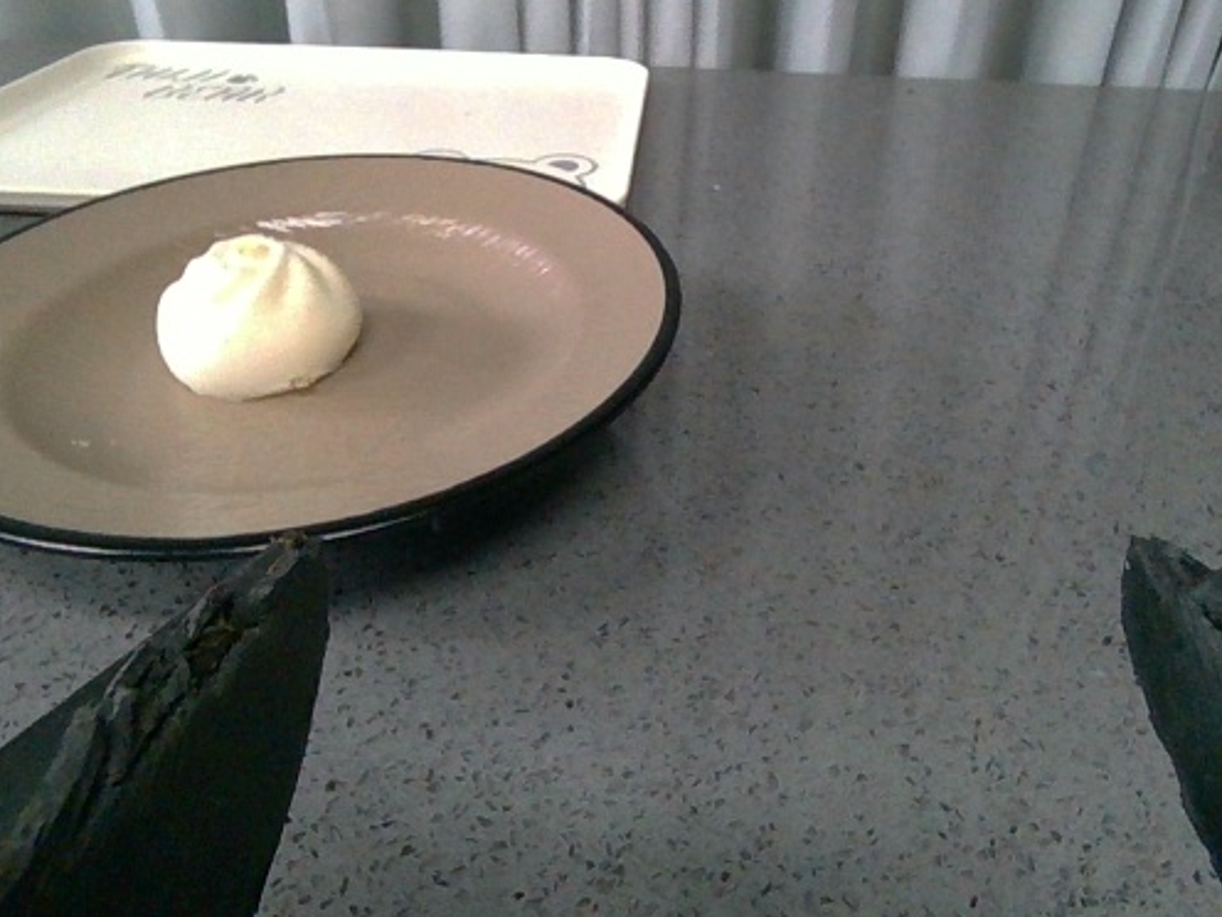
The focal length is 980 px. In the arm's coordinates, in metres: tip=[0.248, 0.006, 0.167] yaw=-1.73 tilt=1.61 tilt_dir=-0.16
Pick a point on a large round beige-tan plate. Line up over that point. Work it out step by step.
Large round beige-tan plate: pixel (18, 405)
Going straight down, the gripper lands: below the image
Error right in the image ≈ -0.171 m
Error up in the image ≈ 0.144 m
Image right, in the arm's axes = (cos(yaw), sin(yaw)) = (cos(-1.73), sin(-1.73)) = (-0.159, -0.987)
Image up, in the arm's axes = (-sin(yaw), cos(yaw)) = (0.987, -0.159)
Move = error right × image right + error up × image up = -0.171 × (-0.159, -0.987) + 0.144 × (0.987, -0.159) = (0.169, 0.146) m
Goal = tip + move = (0.248, 0.006) + (0.169, 0.146) = (0.417, 0.152) m
Distance to move = √(0.169² + 0.146²) = 0.223 m
Lined up before the move (within 0.02 m)? 0.223 ≥ 0.02, so no
